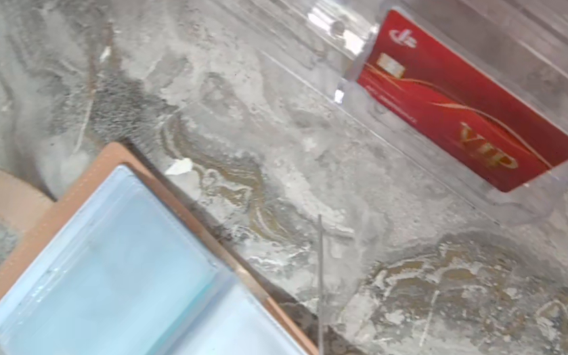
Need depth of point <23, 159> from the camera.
231mm.
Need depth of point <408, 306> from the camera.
209mm.
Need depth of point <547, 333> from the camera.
201mm.
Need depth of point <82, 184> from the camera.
222mm.
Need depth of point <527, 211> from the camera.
205mm.
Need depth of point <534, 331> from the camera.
202mm.
